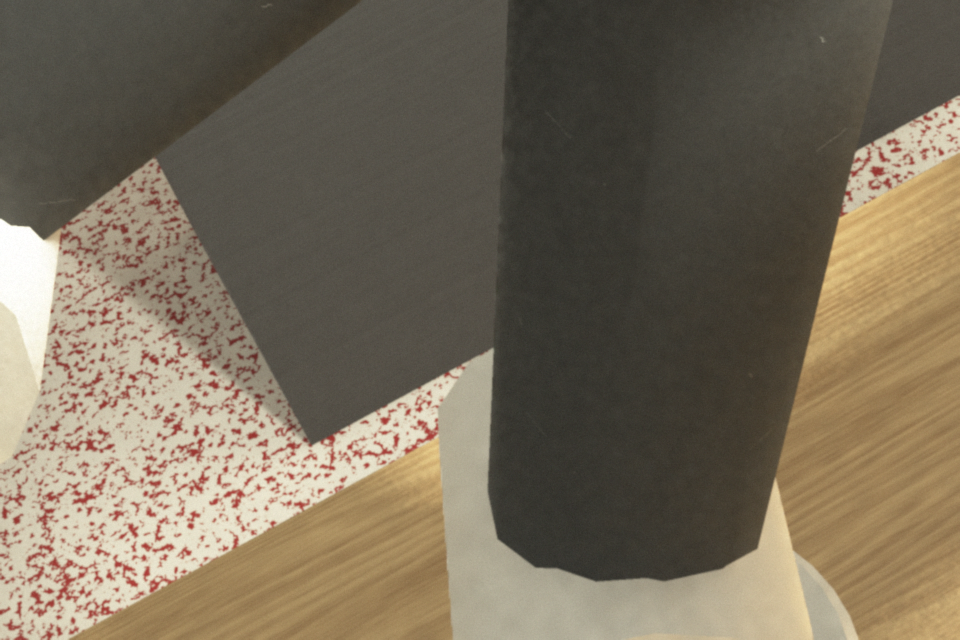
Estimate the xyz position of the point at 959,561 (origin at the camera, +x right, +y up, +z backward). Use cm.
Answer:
(17.9, -9.0, -63.5)

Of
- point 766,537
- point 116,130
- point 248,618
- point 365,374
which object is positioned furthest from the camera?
point 365,374

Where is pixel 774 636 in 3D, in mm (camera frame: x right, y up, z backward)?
(82, -88, -476)

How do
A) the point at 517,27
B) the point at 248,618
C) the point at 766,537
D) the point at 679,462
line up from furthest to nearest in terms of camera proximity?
the point at 248,618 → the point at 766,537 → the point at 679,462 → the point at 517,27

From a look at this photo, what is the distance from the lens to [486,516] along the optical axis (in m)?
0.511

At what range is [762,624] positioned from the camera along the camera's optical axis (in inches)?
18.73

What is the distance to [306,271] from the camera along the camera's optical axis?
4.674ft

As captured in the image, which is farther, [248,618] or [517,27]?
[248,618]

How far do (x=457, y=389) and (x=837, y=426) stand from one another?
20.2 cm

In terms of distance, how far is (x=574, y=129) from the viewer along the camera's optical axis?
1.195 feet

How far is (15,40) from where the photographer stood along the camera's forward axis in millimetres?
324

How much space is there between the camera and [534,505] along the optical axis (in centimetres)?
46.8

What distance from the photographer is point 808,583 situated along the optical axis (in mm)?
604

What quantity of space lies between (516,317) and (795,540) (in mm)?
270

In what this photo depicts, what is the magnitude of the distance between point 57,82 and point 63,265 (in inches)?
60.05

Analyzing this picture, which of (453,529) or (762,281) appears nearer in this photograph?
(762,281)

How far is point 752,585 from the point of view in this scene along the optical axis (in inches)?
19.05

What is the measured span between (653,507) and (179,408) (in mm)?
1234

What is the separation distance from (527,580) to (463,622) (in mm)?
31

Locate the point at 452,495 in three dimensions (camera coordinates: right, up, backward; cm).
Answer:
(-0.9, -5.5, -53.8)

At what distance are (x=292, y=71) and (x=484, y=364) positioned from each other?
2.579 ft

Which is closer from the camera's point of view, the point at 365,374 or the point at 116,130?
the point at 116,130

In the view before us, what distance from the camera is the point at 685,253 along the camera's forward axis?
0.378 m
